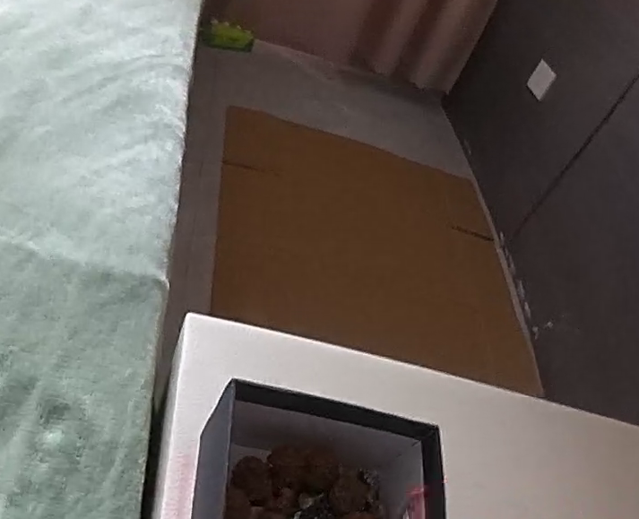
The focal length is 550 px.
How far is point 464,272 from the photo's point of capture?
3.822 ft

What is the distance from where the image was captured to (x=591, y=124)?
106.7 cm

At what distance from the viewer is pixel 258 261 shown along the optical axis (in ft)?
3.130

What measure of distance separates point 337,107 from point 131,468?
132.7 centimetres

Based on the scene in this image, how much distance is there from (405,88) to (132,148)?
1.460 m

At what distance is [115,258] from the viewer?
1.004ft

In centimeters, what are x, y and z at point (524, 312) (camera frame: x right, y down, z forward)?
(45.4, 8.9, 116.2)

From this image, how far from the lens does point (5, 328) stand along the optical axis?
24.7 cm

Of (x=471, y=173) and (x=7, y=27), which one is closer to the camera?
(x=7, y=27)

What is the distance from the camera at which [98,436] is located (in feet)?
0.760

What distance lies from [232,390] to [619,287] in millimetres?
922

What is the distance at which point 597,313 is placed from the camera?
0.957 metres

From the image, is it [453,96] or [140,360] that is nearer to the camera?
[140,360]

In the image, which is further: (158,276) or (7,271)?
(158,276)

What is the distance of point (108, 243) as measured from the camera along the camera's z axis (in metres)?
0.312

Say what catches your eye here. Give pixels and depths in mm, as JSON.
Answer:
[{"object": "white table", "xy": [536, 513], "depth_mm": 306}, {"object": "black box", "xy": [433, 513], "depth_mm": 214}]

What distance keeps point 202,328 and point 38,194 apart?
0.469ft

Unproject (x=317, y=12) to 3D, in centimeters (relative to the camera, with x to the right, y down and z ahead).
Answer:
(3.3, -69.4, 143.9)
